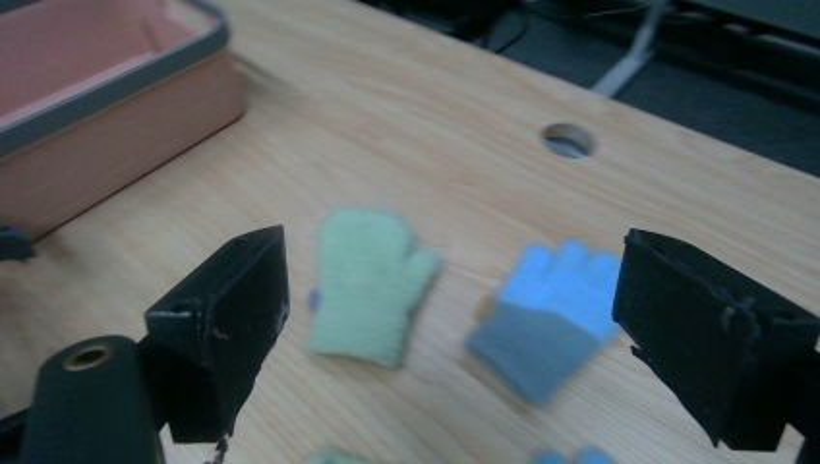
Suppose a fan blew on the pink bin at pixel (105, 99) from the side that faces the centre of the picture. Which way would it get pushed, left or right?
=> left
Quick one: tapping the green mitten at pixel (370, 281) to move it nearer the blue glove at pixel (550, 316). left or right side, as seen in the image?
=> left
Measuring each object's horizontal distance from the right edge of the image, which is closer, the blue glove at pixel (550, 316) or the green mitten at pixel (370, 281)?
=> the blue glove
